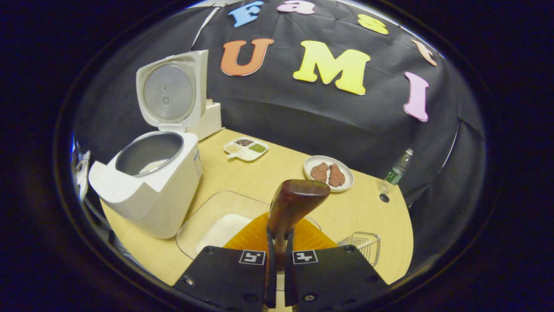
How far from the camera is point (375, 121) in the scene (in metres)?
0.526

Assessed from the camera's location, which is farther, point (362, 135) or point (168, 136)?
point (362, 135)

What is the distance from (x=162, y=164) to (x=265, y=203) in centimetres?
26.2

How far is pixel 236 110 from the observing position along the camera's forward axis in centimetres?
70.7

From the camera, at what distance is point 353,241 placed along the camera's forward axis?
24.8 centimetres

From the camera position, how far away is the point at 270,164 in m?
0.504

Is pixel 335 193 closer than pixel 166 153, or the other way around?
pixel 166 153

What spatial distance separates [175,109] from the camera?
0.864 feet

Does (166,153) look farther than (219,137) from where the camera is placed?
No

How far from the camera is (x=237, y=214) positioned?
29.3cm

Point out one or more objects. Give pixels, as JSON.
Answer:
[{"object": "wire chopstick holder", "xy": [361, 245]}, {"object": "rice cooker", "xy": [147, 186]}]

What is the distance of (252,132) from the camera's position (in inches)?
29.31

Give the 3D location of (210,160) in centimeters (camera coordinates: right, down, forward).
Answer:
(-24.5, 0.5, 46.3)

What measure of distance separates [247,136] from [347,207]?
569 mm

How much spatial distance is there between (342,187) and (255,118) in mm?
563

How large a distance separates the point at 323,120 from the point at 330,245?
630 millimetres

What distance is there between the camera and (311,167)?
20.11 inches

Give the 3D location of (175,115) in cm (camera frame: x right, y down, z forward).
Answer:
(-26.6, -13.0, 27.5)
